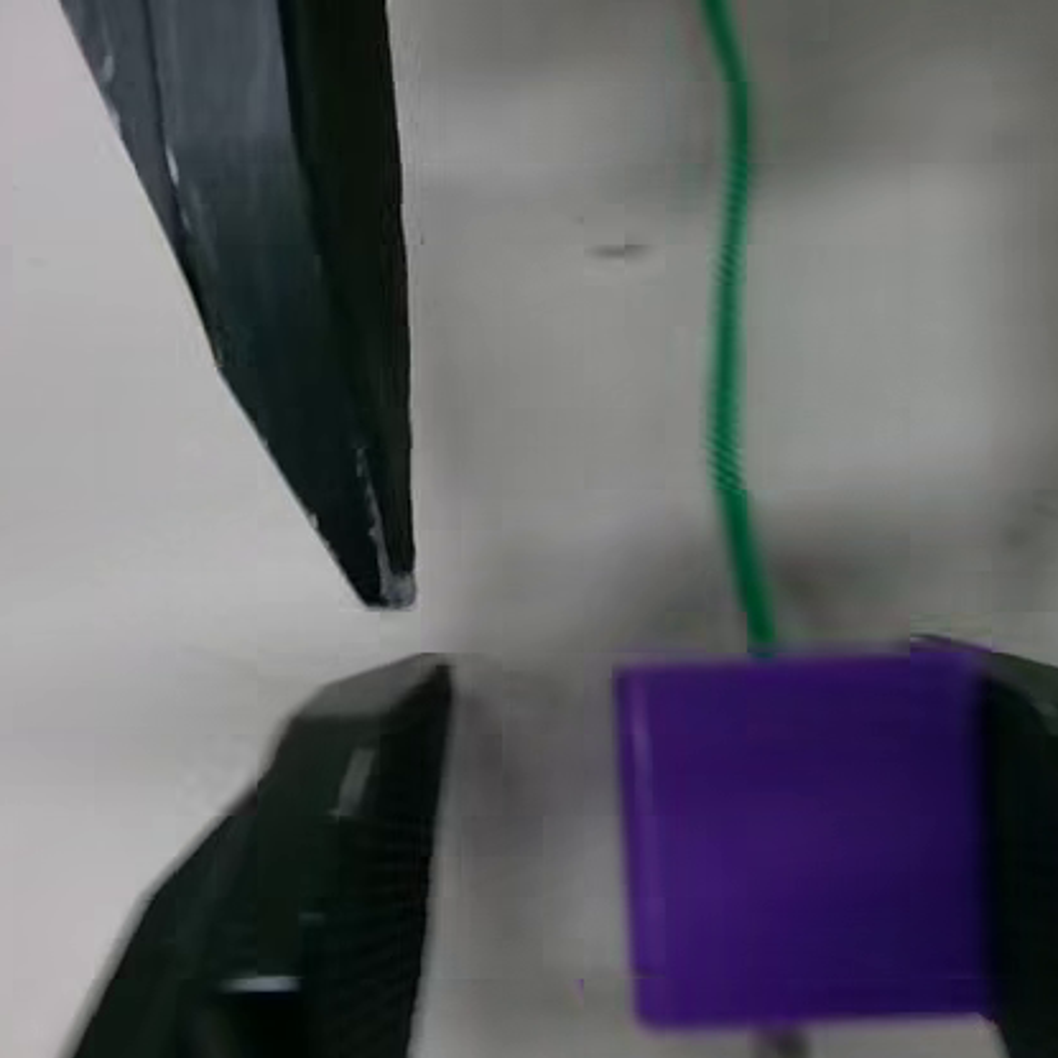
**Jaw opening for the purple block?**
~2.9 cm

